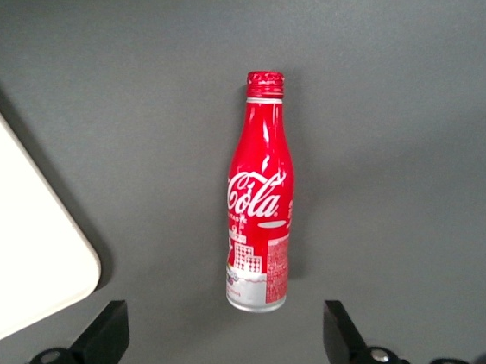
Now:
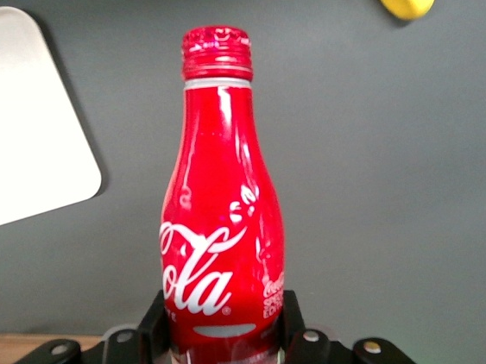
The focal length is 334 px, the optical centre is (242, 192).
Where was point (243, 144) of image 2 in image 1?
moved
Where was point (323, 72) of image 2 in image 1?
[447, 0]
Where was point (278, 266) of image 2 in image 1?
moved
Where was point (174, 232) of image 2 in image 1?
moved
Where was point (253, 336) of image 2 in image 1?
moved
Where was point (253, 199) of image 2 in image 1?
moved
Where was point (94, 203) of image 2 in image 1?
[98, 296]
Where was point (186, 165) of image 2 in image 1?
moved
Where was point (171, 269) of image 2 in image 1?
moved
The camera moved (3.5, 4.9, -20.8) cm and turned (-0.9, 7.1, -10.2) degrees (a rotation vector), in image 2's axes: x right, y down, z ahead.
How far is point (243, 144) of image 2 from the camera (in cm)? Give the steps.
Match in image 1: it moved, so can't triangulate
Depth by eye: about 12.0 cm
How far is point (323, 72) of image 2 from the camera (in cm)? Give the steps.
Match in image 1: (447, 0)
Lens distortion: small
Corrected for the turn = (447, 0) rotated by (0.9, -7.1, 10.2) degrees = (424, 40)
Disparity in x = 424 - 323 = 101 px
Pixels from centre = 424 - 242 = 182 px
Depth = (focal length * move right - pixels from centre * move ahead) / disparity = (334 * 3.5 - 182 * (-20.8)) / 101 = (1169 - (-3785.6)) / 101 = 4954.6 / 101 = 49.1 cm
